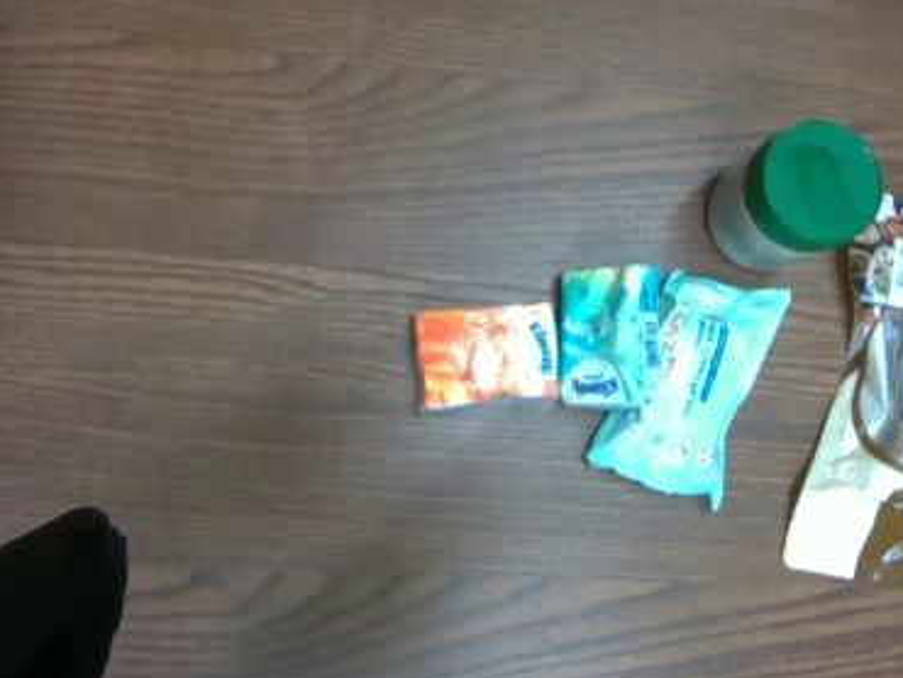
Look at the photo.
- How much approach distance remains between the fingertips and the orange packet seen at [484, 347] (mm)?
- 286 mm forward.
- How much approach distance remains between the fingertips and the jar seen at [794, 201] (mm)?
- 302 mm forward.
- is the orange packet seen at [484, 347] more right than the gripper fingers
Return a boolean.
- False
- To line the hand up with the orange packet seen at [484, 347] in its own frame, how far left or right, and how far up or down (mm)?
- You'd move 31 mm to the left and 145 mm down.
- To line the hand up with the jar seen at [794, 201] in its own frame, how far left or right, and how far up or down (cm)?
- In the gripper's frame, pointing the fingers straight at the jar seen at [794, 201] calls for a shift of 13 cm to the right and 7 cm down.
